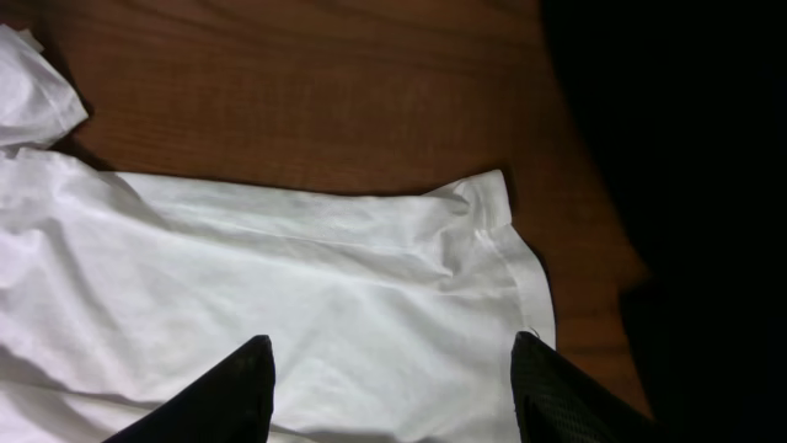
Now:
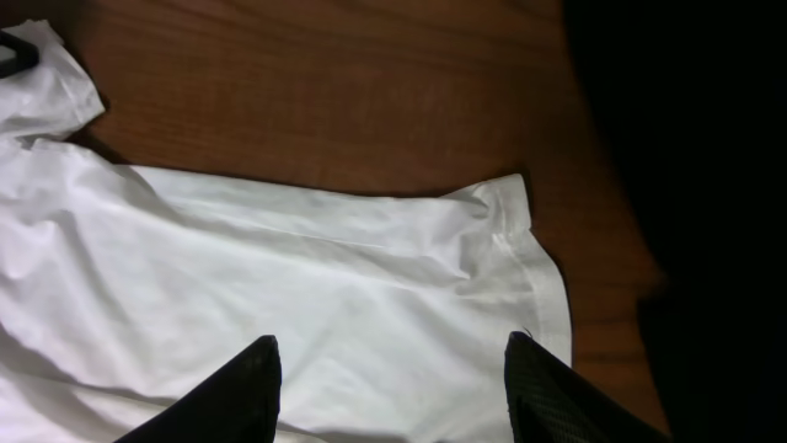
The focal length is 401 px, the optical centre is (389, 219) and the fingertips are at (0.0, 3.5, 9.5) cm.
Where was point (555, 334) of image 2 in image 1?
[539, 328]
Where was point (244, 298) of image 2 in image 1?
[230, 301]
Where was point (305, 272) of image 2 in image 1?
[290, 273]
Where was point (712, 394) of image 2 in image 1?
[695, 383]
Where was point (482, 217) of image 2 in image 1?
[463, 213]
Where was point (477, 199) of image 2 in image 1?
[458, 196]
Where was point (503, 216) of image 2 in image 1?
[484, 212]
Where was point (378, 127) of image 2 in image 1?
[359, 127]
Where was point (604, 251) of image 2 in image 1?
[585, 244]
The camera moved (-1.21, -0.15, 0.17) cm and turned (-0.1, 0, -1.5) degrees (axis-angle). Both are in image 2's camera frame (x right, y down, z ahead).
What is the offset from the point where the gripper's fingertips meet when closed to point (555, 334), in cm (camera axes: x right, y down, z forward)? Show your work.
Match in image 1: (539, 328)
Lens distortion: small
With the camera's turn undone = (539, 328) rotated by (0.1, 0, 1.5) degrees = (536, 331)
Disparity in x = 536 - 555 = -19 px
Pixels from centre = 536 - 389 = 147 px
Depth = (focal length · move right - pixels from centre · move ahead) / disparity = (401 · (-1.21) - 147 · 0.17) / (-19) = (-485.21 - 24.99) / (-19) = -510.2 / (-19) = 26.9 cm
Right of the camera = (x - centre x) · depth / focal length = (555 - 389) · 26.9 / 401 = 11.1 cm
Down from the camera = (y - centre y) · depth / focal length = (334 - 219) · 26.9 / 401 = 7.7 cm
From the fingertips = (right, down, depth) - fingertips = (11.1, 7.7, 26.9) - (0.0, 3.5, 9.5) = (11.1, 4.2, 17.4) cm
Between the fingers? no
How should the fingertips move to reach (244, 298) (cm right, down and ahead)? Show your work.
Match in image 1: (230, 301)
Lens distortion: small
With the camera's turn undone = (230, 301) rotated by (0.1, 0, 1.5) degrees = (228, 296)
Disparity in x = 228 - 244 = -16 px
Pixels from centre = 228 - 389 = -161 px
Depth = (focal length · move right - pixels from centre · move ahead) / disparity = (401 · (-1.21) - (-161) · 0.17) / (-16) = (-485.21 - (-27.37)) / (-16) = -457.84 / (-16) = 28.6 cm
Right of the camera ≈ -10.5 cm
Down from the camera ≈ 5.6 cm
From the fingertips = (right, down, depth) - fingertips = (-10.5, 5.6, 28.6) - (0.0, 3.5, 9.5) = (-10.5, 2.1, 19.1) cm
Between the fingers? no
